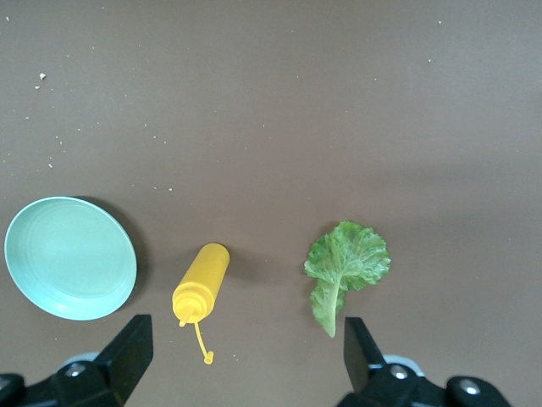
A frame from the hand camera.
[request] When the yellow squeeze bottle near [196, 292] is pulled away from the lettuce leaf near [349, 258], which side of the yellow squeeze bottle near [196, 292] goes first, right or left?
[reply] left
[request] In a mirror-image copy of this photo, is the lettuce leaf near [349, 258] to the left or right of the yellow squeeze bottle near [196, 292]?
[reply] left
